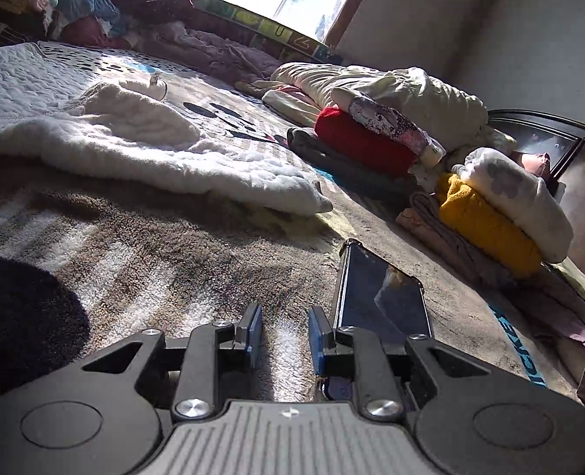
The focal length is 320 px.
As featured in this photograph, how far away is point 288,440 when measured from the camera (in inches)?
1.89

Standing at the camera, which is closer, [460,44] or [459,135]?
[459,135]

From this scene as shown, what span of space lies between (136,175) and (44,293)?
0.10 meters

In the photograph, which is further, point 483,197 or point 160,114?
point 483,197

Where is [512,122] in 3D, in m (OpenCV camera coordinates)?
(0.905, -0.472, 1.043)

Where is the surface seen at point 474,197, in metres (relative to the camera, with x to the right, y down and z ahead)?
(0.241, -0.053, 0.378)

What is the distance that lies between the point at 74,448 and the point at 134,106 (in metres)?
0.26

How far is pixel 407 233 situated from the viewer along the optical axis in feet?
1.40

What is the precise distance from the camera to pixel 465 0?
143.2 cm

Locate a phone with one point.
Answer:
(383, 296)

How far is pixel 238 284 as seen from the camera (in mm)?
163

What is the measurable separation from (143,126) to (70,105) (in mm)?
79

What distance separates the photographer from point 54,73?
0.29 m

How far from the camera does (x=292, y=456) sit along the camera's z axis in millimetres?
45

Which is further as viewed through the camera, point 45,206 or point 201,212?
point 201,212

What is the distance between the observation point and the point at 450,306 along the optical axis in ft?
0.89

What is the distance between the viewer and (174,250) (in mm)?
161

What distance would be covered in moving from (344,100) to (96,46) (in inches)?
35.23
